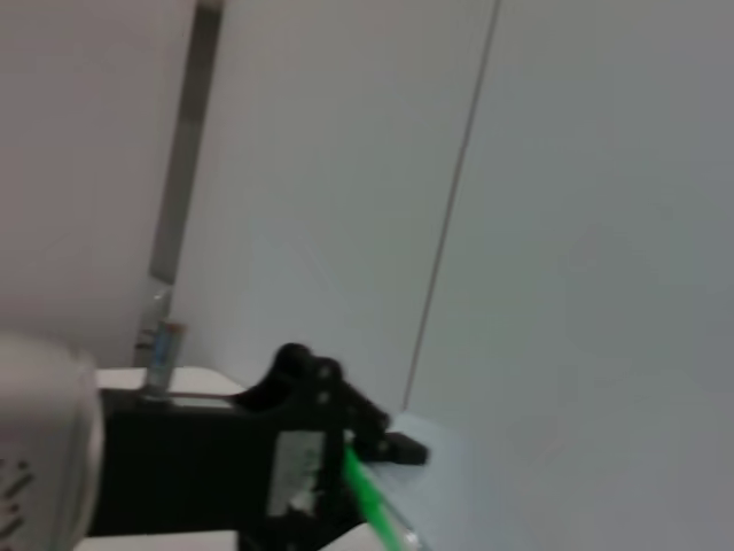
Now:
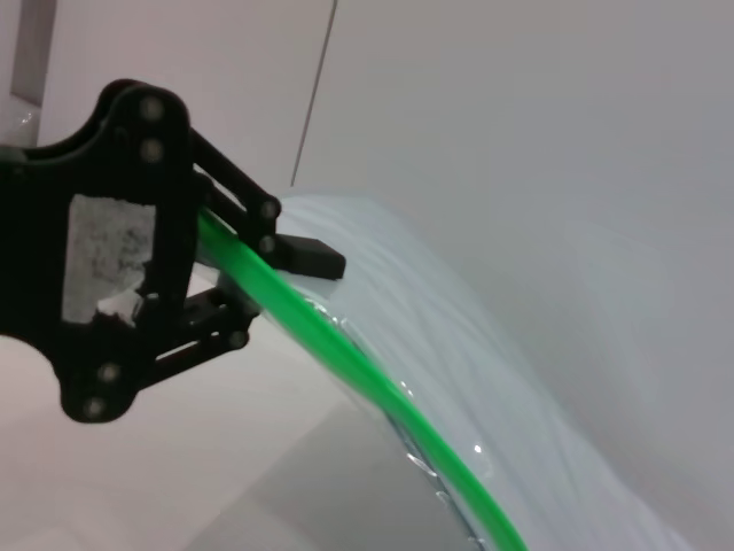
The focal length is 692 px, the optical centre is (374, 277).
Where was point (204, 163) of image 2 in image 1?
moved
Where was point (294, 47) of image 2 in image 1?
[415, 240]
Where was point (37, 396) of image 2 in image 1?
out of view
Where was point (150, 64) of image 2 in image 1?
[280, 250]
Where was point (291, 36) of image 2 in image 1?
[413, 230]
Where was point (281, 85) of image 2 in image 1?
[403, 272]
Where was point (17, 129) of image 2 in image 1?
[152, 304]
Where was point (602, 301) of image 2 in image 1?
out of view
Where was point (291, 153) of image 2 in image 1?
[413, 333]
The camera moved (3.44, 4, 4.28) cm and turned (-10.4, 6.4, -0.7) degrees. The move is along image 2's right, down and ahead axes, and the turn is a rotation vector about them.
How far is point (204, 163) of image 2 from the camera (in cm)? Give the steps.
Same point in image 1: it moved, so can't triangulate
Depth ≈ 19.6 cm
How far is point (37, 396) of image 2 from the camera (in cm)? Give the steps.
Same point in image 1: out of view, so can't triangulate
Depth ≈ 41.9 cm
